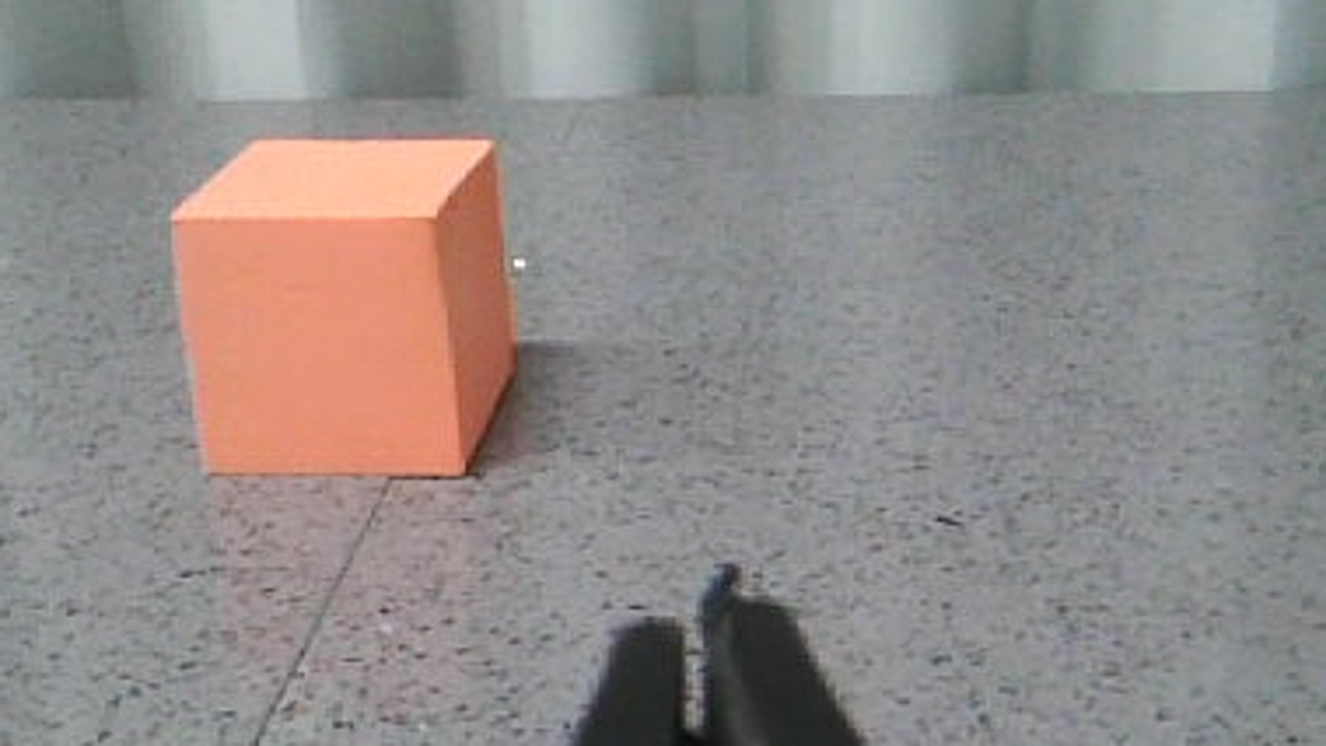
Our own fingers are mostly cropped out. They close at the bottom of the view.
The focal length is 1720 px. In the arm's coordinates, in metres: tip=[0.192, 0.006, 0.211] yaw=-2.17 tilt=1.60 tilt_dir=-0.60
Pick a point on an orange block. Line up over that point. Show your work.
Orange block: at (344, 306)
Going straight down, the gripper lands: below the picture
Error right in the picture: about -0.079 m
Error up in the picture: about 0.252 m
Picture right, in the arm's axes = (cos(yaw), sin(yaw)) = (cos(-2.17), sin(-2.17)) = (-0.564, -0.826)
Picture up, in the arm's axes = (-sin(yaw), cos(yaw)) = (0.826, -0.564)
Move = error right * picture right + error up * picture up = -0.079 * (-0.564, -0.826) + 0.252 * (0.826, -0.564) = (0.253, -0.077) m
New position = tip + move = (0.192, 0.006) + (0.253, -0.077) = (0.445, -0.071) m
Length of the move = sqrt(0.253^2 + (-0.077)^2) = 0.264 m
Lined up to begin with (within 0.02 m)? 0.264 >= 0.02, so no
